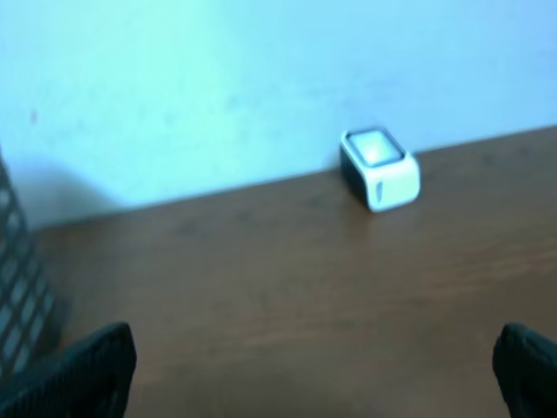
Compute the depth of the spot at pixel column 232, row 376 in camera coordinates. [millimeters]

352 mm

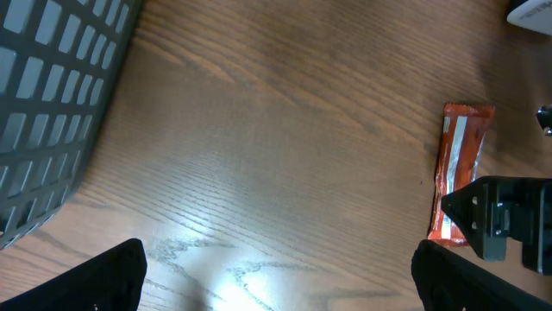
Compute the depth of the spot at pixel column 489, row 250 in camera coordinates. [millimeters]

221 mm

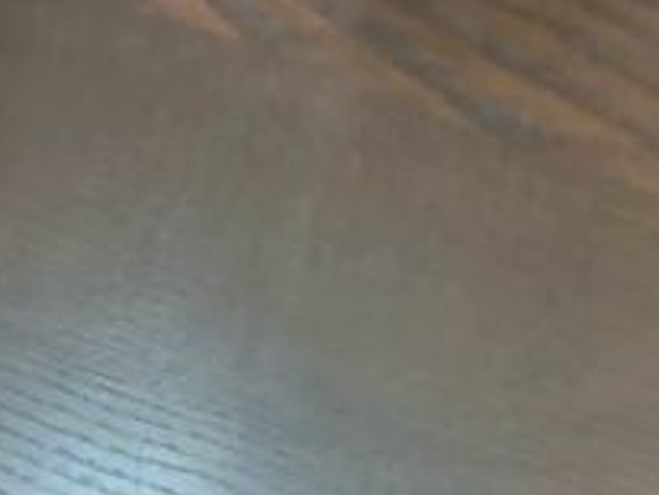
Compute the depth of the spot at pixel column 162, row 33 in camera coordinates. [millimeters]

331 mm

